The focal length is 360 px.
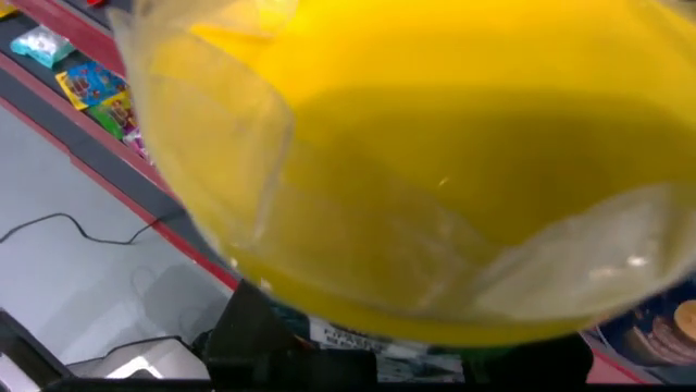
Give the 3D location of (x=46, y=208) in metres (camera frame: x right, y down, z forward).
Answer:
(-1.041, 0.040, 1.249)

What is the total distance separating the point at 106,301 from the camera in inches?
45.16

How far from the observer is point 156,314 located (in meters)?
1.143

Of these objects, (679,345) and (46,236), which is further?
(46,236)

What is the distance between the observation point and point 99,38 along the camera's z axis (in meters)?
0.404

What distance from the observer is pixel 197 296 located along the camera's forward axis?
3.827 ft

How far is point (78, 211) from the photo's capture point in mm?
1255

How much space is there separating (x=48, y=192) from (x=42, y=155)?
16.3 centimetres

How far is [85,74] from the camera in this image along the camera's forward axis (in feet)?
2.799

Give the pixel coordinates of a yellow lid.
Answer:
[436, 163]

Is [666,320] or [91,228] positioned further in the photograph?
[91,228]

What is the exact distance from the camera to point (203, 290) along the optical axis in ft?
3.851

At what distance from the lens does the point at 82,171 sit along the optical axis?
1.229 metres

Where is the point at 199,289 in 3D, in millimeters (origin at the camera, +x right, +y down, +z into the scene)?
(-477, 302, 1175)

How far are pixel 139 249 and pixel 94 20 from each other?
0.989 meters

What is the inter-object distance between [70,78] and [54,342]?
794 millimetres

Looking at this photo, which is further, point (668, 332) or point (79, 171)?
point (79, 171)

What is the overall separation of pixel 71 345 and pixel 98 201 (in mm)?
473
